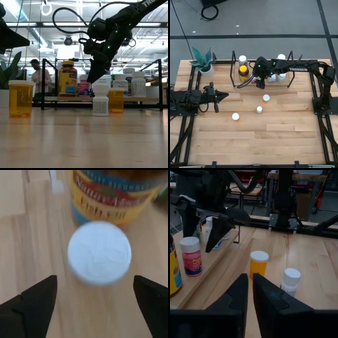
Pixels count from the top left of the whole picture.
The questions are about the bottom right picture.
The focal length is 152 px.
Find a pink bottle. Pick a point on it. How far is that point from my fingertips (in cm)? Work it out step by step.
Where the fingertips would meet: at (252, 281), depth ≈ 11.0 cm
Pink bottle: at (191, 256), depth ≈ 30.0 cm
Ahead = object depth - fingertip depth = 30.0 - 11.0 = 19.0 cm
Right of the fingertips ≈ -10.3 cm
Down from the fingertips ≈ -1.7 cm
Straight-line distance = √(ahead² + right² + down²) = √(19.0² + (-10.3)² + (-1.7)²) = 21.7 cm
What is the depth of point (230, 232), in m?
0.511
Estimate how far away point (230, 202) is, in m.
3.909
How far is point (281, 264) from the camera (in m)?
0.460
